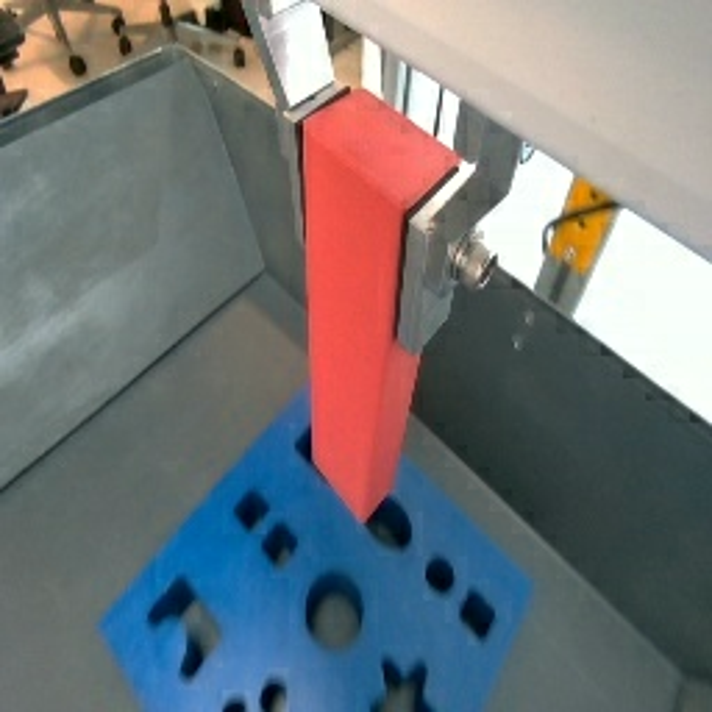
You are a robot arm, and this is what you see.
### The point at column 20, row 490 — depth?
40.4 cm.

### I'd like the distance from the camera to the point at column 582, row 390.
33.7 cm.

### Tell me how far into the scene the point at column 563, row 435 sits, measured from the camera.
35.7 cm.

